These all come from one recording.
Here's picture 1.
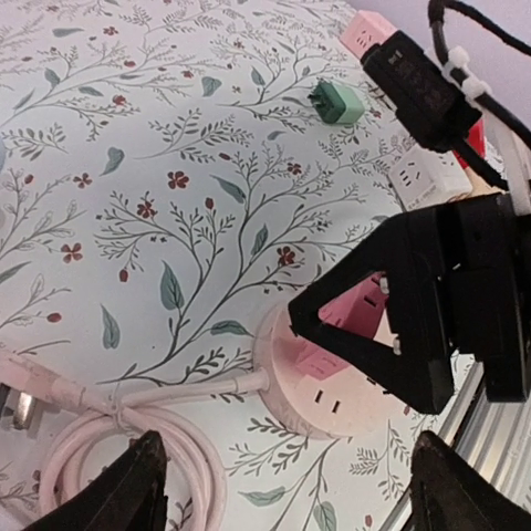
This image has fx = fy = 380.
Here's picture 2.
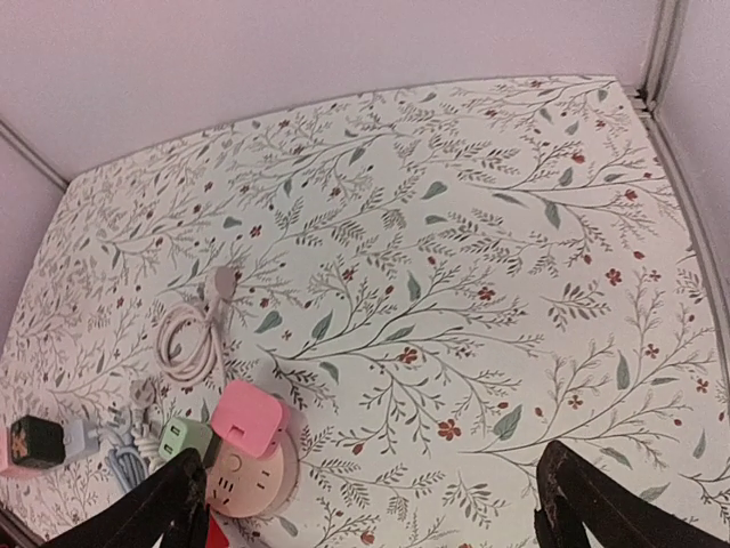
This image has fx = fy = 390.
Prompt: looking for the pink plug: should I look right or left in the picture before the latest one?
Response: right

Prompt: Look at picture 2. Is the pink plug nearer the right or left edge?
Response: left

